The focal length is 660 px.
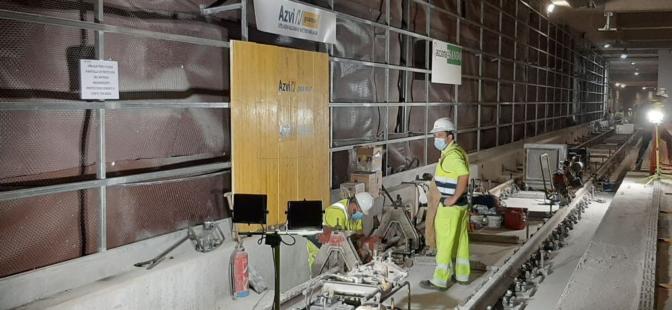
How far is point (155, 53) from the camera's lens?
710 cm

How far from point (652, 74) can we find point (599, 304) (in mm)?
60630

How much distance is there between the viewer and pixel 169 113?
291 inches

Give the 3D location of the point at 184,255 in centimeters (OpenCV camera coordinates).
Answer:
(-172, 114, 743)

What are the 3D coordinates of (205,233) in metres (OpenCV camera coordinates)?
(-1.55, 0.94, 7.78)

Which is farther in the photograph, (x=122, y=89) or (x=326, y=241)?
(x=326, y=241)

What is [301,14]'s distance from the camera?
956cm

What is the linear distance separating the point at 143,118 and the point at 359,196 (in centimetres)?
312

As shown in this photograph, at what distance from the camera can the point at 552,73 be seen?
97.5 ft

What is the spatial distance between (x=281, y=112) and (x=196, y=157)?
1552 mm

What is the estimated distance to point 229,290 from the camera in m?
7.84

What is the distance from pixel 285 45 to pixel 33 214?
467cm

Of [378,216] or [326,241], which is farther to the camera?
[378,216]

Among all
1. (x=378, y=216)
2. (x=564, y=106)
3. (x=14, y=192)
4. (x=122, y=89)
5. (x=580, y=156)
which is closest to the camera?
(x=14, y=192)

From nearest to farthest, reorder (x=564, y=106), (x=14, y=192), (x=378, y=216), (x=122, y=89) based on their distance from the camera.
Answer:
(x=14, y=192)
(x=122, y=89)
(x=378, y=216)
(x=564, y=106)

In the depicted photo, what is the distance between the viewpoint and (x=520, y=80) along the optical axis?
2350 centimetres

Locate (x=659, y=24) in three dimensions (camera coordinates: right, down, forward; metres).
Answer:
(14.06, -5.68, 28.61)

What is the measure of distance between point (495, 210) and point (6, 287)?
9281 millimetres

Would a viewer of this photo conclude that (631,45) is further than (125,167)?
Yes

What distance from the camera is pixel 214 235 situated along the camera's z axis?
26.2ft

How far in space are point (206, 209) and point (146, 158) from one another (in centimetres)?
127

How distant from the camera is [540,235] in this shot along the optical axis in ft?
36.0

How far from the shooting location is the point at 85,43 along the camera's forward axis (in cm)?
619
